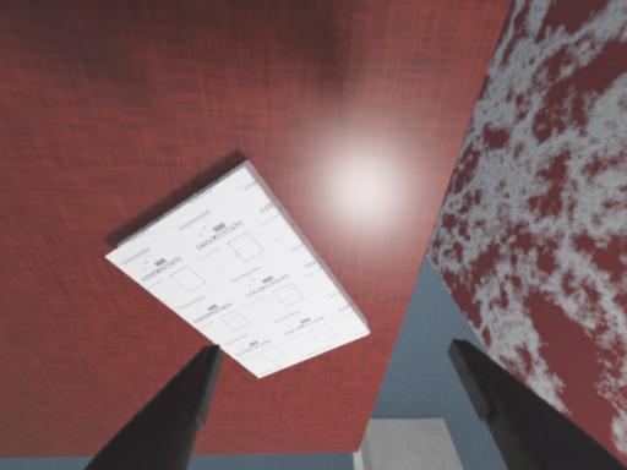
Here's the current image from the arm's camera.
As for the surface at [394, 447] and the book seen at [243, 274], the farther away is the surface at [394, 447].
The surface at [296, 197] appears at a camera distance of 220 mm.
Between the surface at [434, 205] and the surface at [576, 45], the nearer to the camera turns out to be the surface at [434, 205].
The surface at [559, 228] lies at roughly 502 mm from the camera.
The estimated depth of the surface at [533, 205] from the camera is 559 mm.
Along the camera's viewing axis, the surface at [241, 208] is 204 mm out.
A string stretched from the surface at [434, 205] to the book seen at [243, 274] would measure 170 mm.
